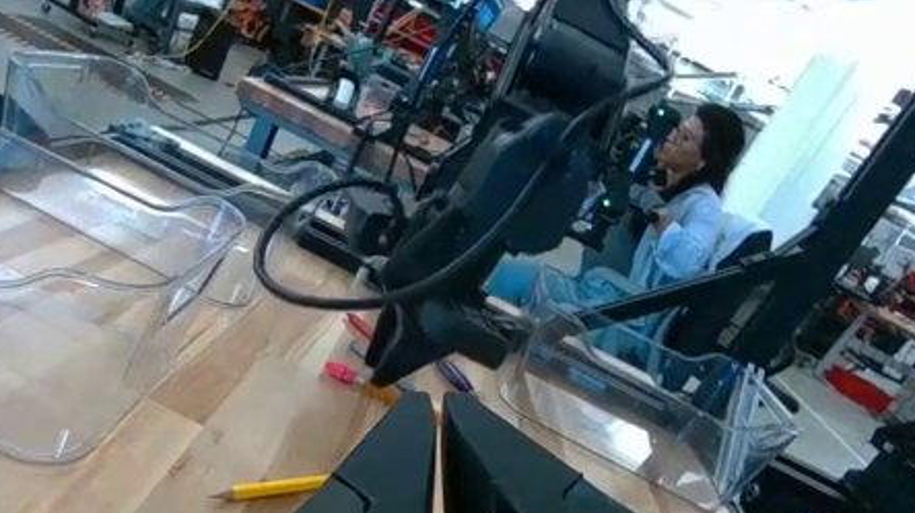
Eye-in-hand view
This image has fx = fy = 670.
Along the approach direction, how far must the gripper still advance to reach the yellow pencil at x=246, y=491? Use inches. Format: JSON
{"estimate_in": 7.8}

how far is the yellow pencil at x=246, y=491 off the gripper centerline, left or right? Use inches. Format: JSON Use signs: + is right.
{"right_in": -3.3}

